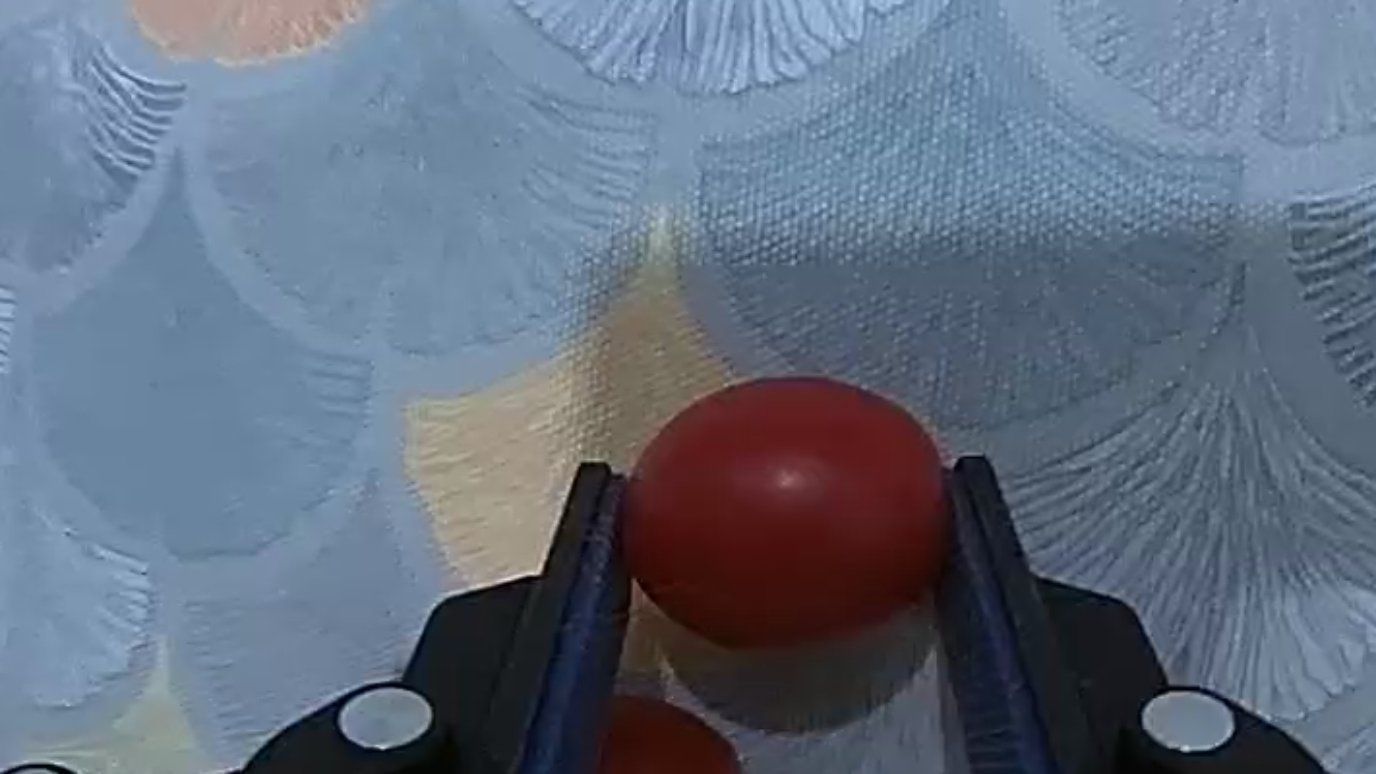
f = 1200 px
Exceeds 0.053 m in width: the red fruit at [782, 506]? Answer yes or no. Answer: No.
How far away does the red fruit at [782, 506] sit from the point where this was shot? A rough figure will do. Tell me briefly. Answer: Approximately 0.11 m.
